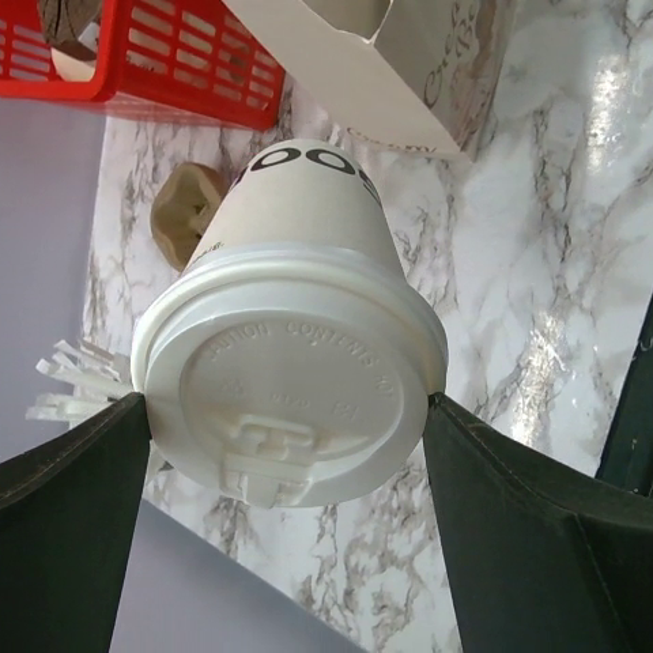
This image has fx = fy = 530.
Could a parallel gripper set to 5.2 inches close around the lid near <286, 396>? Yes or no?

Yes.

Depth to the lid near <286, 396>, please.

5.5 inches.

